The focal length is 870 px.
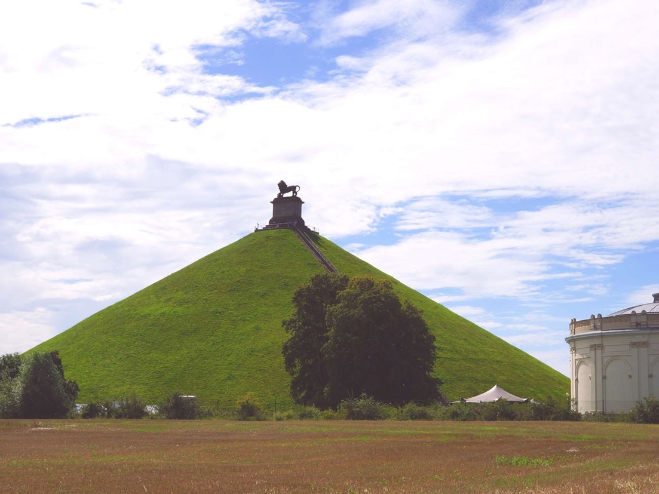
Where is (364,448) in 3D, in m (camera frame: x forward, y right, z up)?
(30.98, 1.24, -7.19)

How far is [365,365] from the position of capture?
64.9 meters

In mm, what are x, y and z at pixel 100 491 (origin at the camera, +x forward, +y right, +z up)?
(18996, -4915, -5263)

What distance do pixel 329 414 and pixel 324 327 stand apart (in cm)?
1279

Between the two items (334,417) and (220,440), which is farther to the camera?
(334,417)

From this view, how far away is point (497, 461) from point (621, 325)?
148 ft

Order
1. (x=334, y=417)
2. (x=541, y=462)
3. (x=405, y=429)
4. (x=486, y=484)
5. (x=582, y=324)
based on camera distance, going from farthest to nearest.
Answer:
(x=582, y=324) > (x=334, y=417) > (x=405, y=429) > (x=541, y=462) > (x=486, y=484)

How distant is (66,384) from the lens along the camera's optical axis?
72.6 metres

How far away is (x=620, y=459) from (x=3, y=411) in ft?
152

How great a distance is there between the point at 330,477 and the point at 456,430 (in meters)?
22.2

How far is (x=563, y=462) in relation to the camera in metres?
24.5

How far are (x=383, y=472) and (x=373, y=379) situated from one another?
4276 cm

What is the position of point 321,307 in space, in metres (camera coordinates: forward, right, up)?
(72.14, -0.68, -5.01)

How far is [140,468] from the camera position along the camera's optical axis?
2433 cm

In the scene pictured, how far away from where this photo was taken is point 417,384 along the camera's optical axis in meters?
65.3

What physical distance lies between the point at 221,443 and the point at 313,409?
24849mm

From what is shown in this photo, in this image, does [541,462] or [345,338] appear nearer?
[541,462]

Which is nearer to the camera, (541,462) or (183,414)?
(541,462)

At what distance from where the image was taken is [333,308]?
67.3 meters

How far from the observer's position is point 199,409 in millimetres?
60886

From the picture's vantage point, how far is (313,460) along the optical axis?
86.2 feet

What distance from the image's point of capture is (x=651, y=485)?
1722cm

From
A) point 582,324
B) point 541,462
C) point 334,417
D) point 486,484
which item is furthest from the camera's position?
point 582,324
